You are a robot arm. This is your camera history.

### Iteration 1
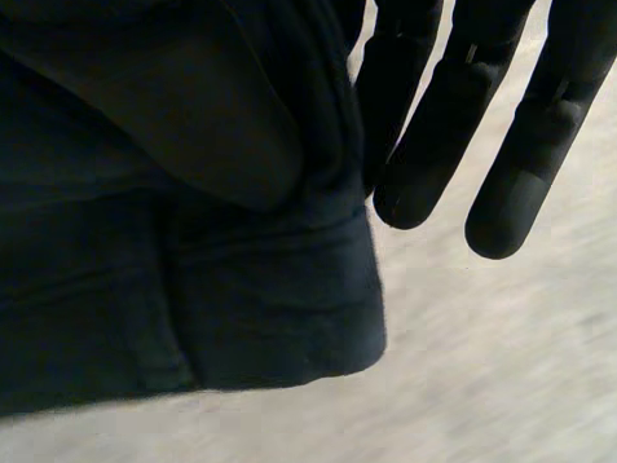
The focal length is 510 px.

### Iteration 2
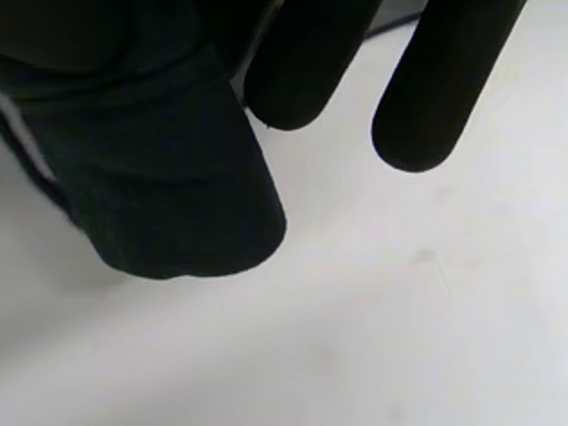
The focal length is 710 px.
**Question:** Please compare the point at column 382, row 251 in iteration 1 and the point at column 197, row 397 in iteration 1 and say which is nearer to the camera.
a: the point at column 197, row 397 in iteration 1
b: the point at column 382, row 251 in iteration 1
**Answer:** a

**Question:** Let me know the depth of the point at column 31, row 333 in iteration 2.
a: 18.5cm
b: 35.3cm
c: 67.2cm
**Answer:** a

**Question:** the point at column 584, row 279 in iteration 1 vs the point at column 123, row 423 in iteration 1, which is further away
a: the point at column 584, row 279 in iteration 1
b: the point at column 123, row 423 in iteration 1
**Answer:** a

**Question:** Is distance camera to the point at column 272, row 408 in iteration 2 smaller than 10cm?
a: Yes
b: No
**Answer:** b

